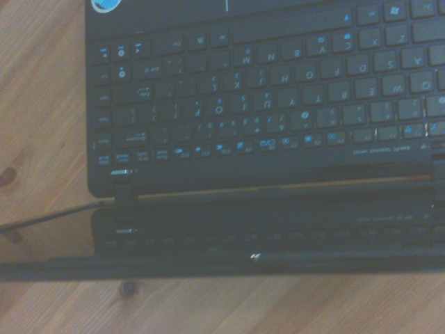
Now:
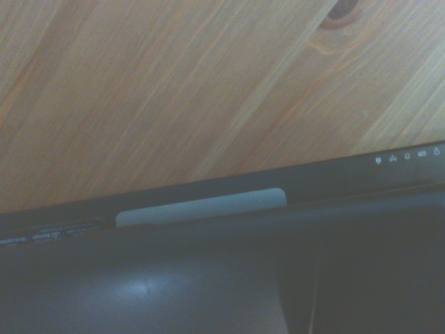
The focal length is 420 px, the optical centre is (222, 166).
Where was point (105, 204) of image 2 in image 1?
out of view
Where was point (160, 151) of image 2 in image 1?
out of view
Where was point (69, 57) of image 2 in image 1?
out of view
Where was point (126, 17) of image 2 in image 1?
out of view
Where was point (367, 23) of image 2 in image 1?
out of view
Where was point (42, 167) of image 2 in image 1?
out of view
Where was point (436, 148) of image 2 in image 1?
out of view
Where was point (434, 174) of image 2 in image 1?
out of view
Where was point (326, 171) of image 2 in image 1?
out of view
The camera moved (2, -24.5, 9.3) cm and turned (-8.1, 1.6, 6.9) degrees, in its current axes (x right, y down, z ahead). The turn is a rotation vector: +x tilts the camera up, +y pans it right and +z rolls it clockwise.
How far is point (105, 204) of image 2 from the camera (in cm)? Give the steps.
Same point in image 1: out of view, so can't triangulate
Estimated depth ≈ 21.1 cm
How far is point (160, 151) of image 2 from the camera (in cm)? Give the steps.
Same point in image 1: out of view, so can't triangulate
Estimated depth ≈ 21.4 cm
